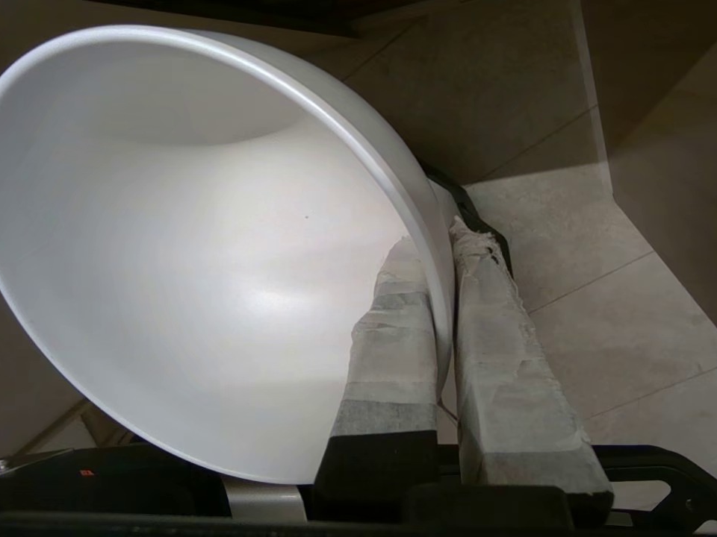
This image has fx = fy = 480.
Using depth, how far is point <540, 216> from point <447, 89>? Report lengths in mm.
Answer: Somewhere around 332 mm.
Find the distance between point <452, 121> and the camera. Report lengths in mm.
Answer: The depth is 979 mm.
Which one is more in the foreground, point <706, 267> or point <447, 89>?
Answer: I'd say point <706, 267>.
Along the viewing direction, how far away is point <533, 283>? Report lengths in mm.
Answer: It's 1078 mm away.
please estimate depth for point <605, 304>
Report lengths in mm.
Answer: About 1052 mm from the camera.
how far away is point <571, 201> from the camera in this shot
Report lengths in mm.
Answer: Roughly 977 mm from the viewpoint.
